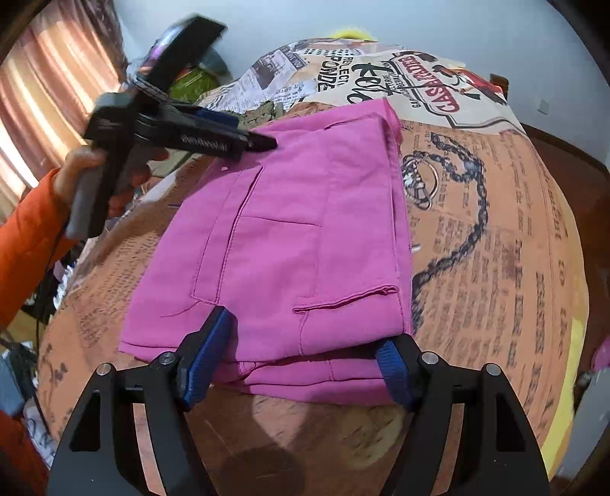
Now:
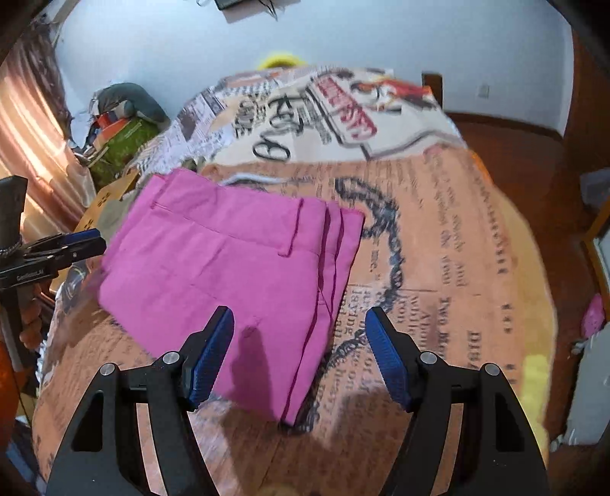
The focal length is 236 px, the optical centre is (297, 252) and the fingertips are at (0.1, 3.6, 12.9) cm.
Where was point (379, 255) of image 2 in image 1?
[469, 196]
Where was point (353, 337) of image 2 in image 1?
[450, 256]
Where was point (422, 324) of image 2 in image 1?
[503, 256]
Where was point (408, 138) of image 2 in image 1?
[487, 119]
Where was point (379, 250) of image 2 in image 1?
[469, 193]
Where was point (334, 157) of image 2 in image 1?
[423, 120]
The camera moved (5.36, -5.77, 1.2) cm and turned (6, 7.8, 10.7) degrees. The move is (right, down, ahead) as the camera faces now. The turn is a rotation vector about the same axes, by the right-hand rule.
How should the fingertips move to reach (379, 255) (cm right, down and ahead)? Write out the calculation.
In image 1: (469, 196)
Lens distortion: too large to triangulate
Depth: about 17.1 cm
Right of the camera: about 6.2 cm
Down from the camera: about 0.2 cm
From the fingertips = (right, down, depth) - fingertips = (6.2, 0.2, 17.1) - (0.1, 3.6, 12.9) = (6.1, -3.4, 4.2) cm
Between the fingers? no
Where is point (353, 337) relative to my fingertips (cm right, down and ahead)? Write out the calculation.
In image 1: (450, 256)
Lens distortion: too large to triangulate
Depth: about 14.6 cm
Right of the camera: about 3.7 cm
Down from the camera: about 5.6 cm
From the fingertips = (right, down, depth) - fingertips = (3.7, 5.6, 14.6) - (0.1, 3.6, 12.9) = (3.6, 2.0, 1.7) cm
Between the fingers? no
